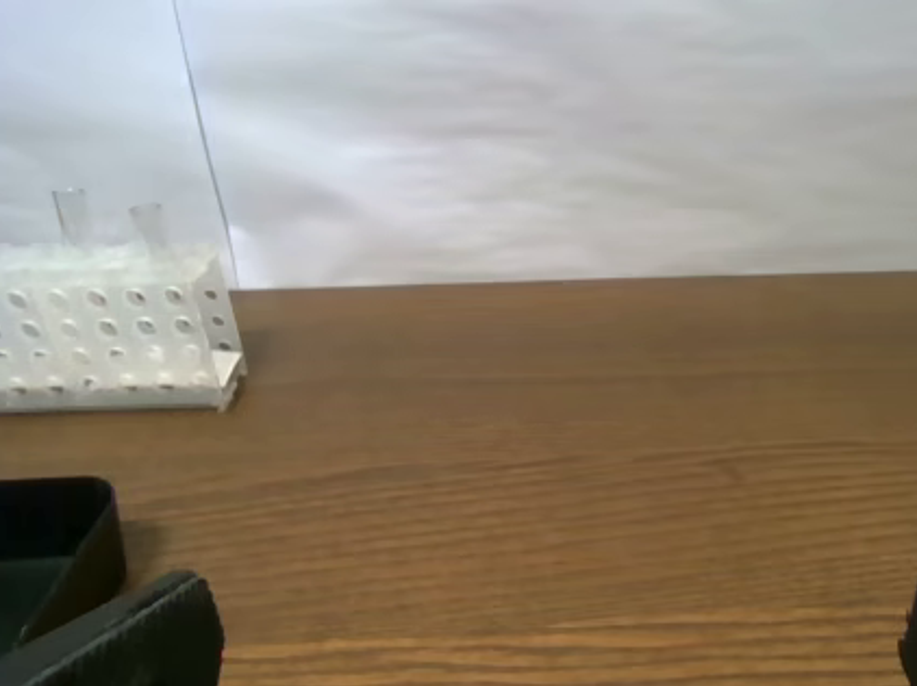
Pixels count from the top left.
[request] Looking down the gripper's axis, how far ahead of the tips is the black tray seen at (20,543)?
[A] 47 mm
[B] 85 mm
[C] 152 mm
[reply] [C] 152 mm
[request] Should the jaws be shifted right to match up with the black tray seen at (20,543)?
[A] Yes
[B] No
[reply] [B] No
